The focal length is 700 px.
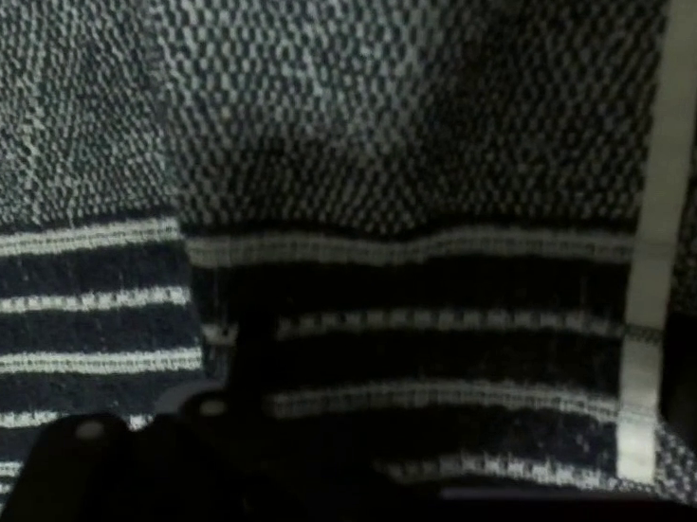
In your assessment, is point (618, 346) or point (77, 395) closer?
point (618, 346)

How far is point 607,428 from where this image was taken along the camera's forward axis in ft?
0.54

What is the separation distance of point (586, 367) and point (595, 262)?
0.03 metres

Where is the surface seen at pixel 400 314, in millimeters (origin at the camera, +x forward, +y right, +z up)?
(170, 13, -13)

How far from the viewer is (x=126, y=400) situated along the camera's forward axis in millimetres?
218

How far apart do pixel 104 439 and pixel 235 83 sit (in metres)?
0.08

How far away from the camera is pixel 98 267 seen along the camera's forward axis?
0.681 ft

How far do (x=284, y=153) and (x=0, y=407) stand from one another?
15.6cm

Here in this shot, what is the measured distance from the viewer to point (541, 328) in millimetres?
164

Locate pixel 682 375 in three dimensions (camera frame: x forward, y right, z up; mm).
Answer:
(148, 70, -24)

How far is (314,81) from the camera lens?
0.15 metres

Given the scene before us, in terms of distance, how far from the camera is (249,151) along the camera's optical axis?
155 millimetres

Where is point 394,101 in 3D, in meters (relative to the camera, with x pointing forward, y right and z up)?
(0.147, 0.010, 0.034)

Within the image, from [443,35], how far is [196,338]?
0.11m

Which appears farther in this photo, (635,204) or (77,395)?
(77,395)

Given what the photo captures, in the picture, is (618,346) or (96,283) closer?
(618,346)

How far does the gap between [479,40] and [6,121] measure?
0.14 meters

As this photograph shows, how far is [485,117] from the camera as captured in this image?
15.3cm

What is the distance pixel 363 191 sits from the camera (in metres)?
0.16

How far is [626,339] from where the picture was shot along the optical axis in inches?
6.27

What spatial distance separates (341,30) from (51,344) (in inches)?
5.67
